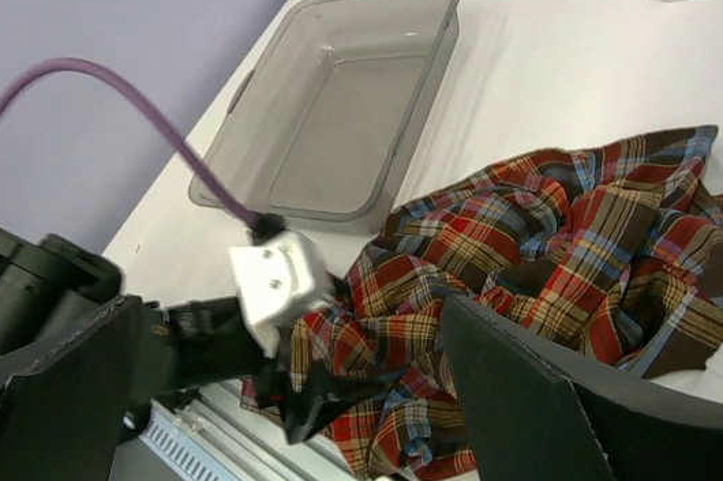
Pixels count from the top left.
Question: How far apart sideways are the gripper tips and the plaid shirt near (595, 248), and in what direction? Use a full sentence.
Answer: The off-center distance of the plaid shirt near (595, 248) from the gripper centerline is 225 millimetres to the right.

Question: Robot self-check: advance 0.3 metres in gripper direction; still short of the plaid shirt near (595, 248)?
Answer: No.

